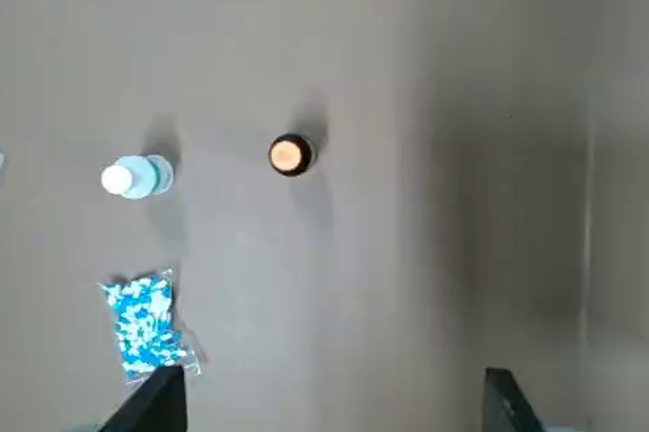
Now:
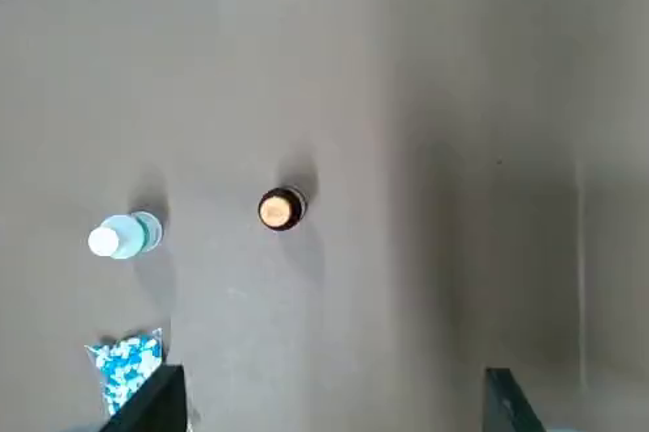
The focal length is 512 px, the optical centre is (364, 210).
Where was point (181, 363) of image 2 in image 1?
[190, 304]
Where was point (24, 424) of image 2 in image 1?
[39, 356]
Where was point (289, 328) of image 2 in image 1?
[296, 275]
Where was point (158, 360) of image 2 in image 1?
[168, 301]
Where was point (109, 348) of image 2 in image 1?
[121, 287]
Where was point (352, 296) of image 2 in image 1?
[359, 245]
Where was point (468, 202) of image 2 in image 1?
[477, 157]
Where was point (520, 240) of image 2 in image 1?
[528, 197]
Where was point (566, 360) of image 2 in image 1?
[567, 316]
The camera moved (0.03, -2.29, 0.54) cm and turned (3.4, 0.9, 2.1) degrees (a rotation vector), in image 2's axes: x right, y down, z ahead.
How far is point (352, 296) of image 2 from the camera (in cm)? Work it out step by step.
Match in image 1: (359, 245)
Lens distortion: small
Without the rotation = (359, 245) rotated by (-3.4, -0.9, -2.1) degrees = (353, 276)
Shift in y = 276 - 296 = -20 px
Pixels from centre = 276 - 210 = 66 px
Depth = (focal length · move down - pixels from centre · move ahead) / shift = (512 · (-2.29) - 66 · 0.54) / (-20) = (-1172.48 - 35.64) / (-20) = -1208.12 / (-20) = 60.4 cm
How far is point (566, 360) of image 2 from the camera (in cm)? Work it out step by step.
Match in image 1: (567, 316)
Lens distortion: small
Without the rotation = (567, 316) rotated by (-3.4, -0.9, -2.1) degrees = (565, 340)
Shift in y = 340 - 360 = -20 px
Pixels from centre = 340 - 210 = 130 px
Depth = (focal length · move down - pixels from centre · move ahead) / shift = (512 · (-2.29) - 130 · 0.54) / (-20) = (-1172.48 - 70.2) / (-20) = -1242.68 / (-20) = 62.1 cm
